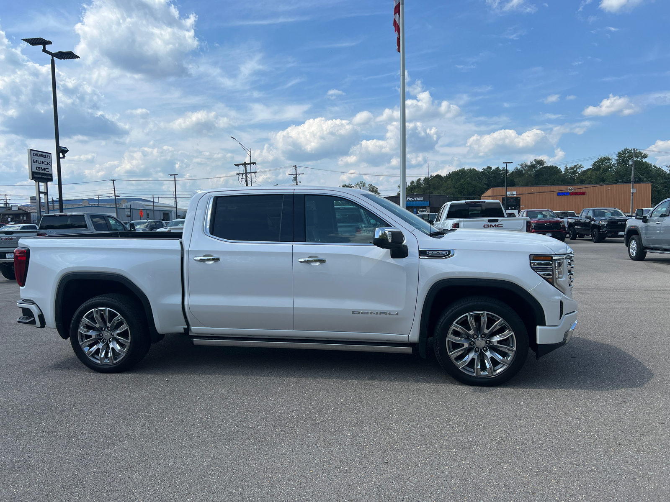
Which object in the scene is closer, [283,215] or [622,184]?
[283,215]

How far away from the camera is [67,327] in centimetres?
527

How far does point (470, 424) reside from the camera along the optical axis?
12.2 feet

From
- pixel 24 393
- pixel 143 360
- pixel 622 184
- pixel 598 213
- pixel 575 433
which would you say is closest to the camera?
pixel 575 433

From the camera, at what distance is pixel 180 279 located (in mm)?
4836

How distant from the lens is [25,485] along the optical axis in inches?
117

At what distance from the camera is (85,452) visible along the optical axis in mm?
3379

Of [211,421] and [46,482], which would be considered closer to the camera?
[46,482]

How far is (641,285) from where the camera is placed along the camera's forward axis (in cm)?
1036

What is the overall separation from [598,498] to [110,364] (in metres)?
4.41

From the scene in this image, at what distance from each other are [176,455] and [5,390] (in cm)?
245

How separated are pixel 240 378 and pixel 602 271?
11453mm

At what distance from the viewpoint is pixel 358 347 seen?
15.2 ft

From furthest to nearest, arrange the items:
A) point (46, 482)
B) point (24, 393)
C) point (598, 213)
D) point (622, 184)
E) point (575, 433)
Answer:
point (622, 184) > point (598, 213) > point (24, 393) > point (575, 433) > point (46, 482)

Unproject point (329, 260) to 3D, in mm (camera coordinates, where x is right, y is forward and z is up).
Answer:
(-53, 4562, -92)

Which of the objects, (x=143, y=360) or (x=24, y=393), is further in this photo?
(x=143, y=360)

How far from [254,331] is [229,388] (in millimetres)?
592

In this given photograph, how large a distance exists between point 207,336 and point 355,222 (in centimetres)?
190

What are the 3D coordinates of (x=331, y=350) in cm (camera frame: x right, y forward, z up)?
(-4, 534, -109)

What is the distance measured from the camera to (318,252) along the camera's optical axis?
4602mm

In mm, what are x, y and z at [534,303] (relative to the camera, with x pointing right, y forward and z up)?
(1768, 4316, -469)

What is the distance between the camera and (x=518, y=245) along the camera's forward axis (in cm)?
434

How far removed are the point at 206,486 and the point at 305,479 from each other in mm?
597
